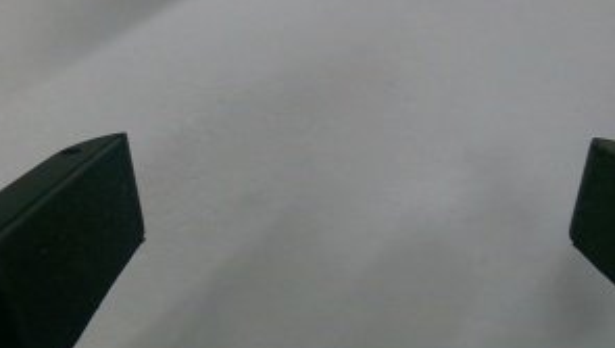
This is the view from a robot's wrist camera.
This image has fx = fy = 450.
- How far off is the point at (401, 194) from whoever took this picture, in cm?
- Estimated at 13.2 centimeters.
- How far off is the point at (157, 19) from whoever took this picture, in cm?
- Estimated at 17.5 centimeters.
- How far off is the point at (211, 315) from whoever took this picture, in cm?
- Estimated at 12.3 centimeters.
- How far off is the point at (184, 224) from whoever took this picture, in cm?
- Estimated at 13.6 centimeters.
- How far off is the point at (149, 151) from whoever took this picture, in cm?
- Estimated at 14.9 centimeters.
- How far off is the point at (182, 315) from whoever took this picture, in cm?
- Estimated at 12.4 centimeters.
